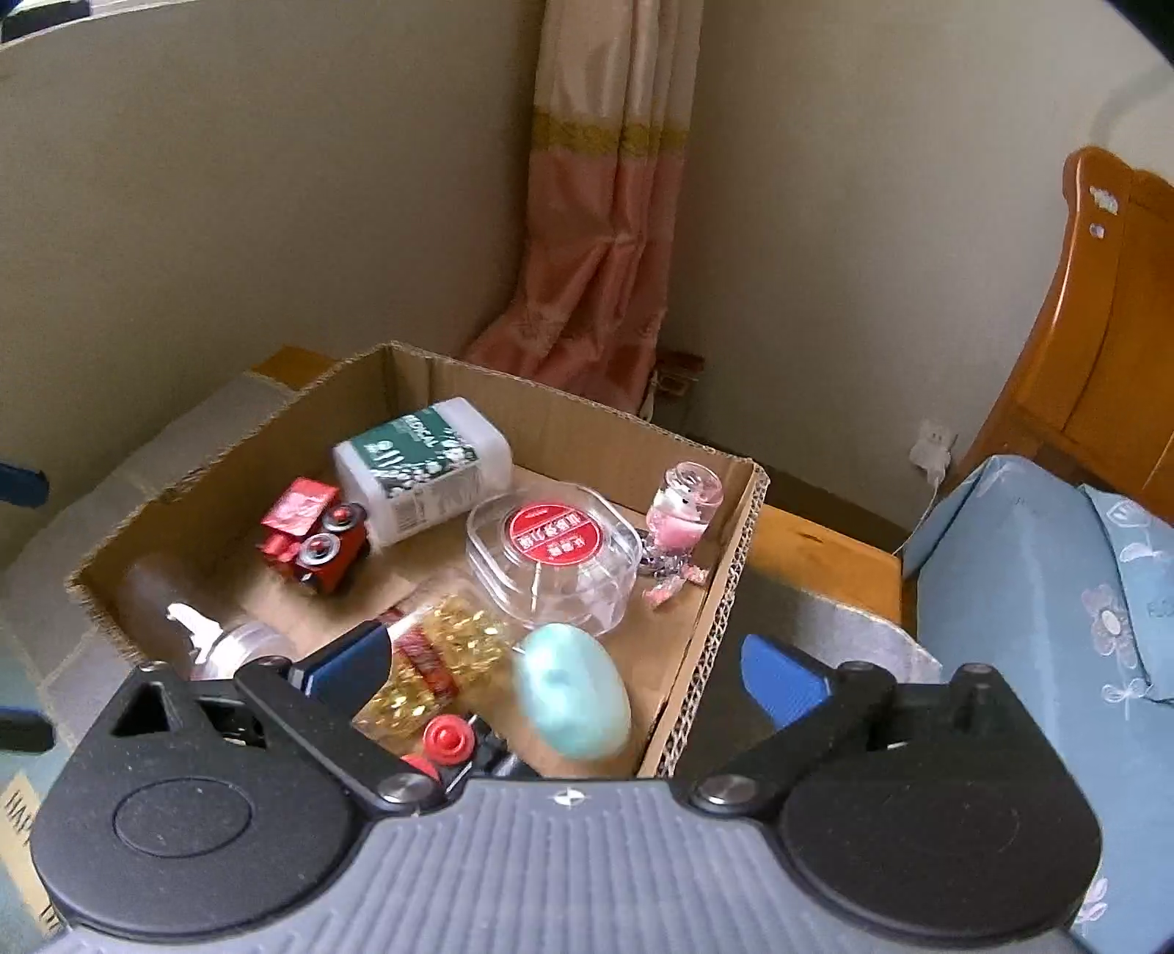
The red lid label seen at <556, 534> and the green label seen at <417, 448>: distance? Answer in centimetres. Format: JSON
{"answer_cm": 9.1}
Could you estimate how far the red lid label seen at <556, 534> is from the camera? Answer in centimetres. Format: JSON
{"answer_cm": 24.9}
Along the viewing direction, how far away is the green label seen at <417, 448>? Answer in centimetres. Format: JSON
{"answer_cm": 27.9}
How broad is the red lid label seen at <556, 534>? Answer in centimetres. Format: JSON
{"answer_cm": 4.3}
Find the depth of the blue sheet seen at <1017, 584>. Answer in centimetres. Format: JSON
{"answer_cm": 53.3}
